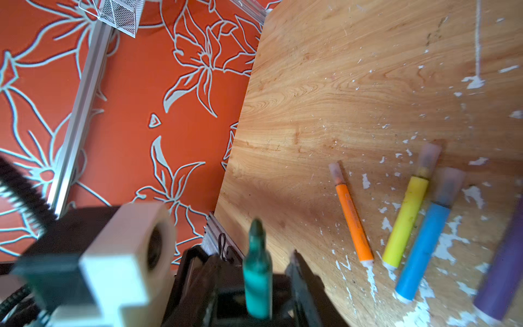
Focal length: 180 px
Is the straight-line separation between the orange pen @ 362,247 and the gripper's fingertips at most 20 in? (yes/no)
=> yes
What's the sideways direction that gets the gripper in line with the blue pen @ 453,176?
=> right
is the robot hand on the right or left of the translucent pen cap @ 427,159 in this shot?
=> left
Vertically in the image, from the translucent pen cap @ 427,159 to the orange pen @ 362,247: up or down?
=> down
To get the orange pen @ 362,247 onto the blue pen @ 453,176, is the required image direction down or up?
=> up
